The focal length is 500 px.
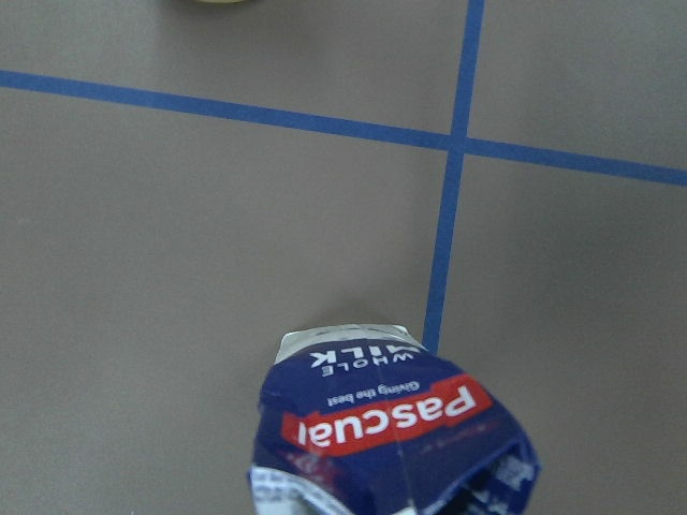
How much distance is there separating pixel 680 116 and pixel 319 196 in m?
0.23

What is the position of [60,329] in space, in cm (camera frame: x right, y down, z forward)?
(-16.8, 4.1, 29.6)

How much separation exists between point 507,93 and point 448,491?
0.26m

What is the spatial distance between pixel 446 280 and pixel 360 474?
192mm

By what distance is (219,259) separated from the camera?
0.981ft

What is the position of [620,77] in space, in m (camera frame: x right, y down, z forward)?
(0.171, -0.113, 0.308)

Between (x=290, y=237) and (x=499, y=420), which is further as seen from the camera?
(x=290, y=237)

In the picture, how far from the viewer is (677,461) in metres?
0.30

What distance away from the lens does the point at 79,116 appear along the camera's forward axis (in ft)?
0.98

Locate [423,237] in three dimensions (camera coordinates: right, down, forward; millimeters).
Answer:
(48, -14, 302)

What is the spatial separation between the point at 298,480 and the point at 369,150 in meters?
0.22

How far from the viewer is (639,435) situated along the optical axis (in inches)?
11.82

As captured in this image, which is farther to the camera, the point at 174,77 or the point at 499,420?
the point at 174,77

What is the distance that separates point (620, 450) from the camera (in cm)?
30.0

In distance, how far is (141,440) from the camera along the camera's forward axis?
0.29m

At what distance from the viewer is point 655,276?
0.30 m

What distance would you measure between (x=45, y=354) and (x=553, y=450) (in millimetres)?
308

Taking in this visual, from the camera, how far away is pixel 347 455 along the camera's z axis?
5.07 inches

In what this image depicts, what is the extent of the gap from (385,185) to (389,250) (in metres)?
0.04

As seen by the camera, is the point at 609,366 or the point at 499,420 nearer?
the point at 499,420

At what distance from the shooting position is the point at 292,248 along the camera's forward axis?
0.984 ft
